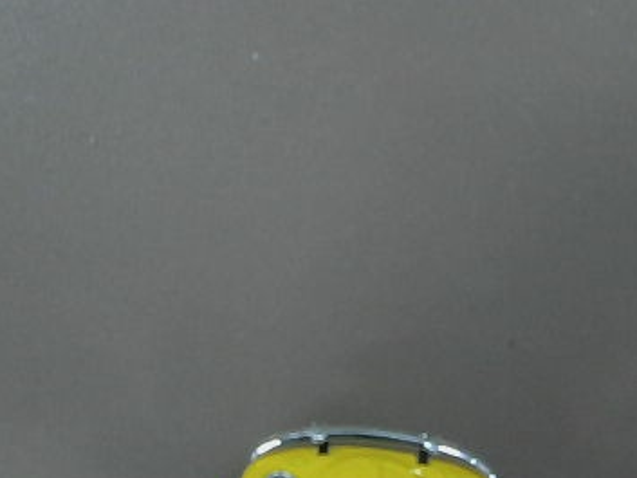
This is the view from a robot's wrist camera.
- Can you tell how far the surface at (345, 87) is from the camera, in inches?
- About 7.0 inches from the camera.
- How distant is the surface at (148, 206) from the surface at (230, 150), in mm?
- I get 21 millimeters.
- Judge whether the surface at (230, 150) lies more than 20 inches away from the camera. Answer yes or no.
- No
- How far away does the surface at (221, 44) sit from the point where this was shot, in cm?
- Somewhere near 17.9 centimeters.
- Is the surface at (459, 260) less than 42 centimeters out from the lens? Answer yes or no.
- Yes
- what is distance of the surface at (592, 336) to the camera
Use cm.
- It's about 17.1 centimeters away.
